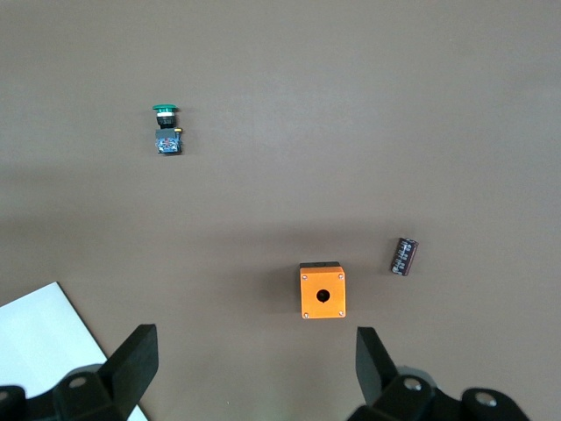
1. For alignment with the orange box at (x=322, y=280), is a rightward move of the end effector required? Yes or no?
Yes.
2. What is the remaining forward travel for the fingers to reach the orange box at (x=322, y=280)? I need it in millimetres.
384 millimeters.
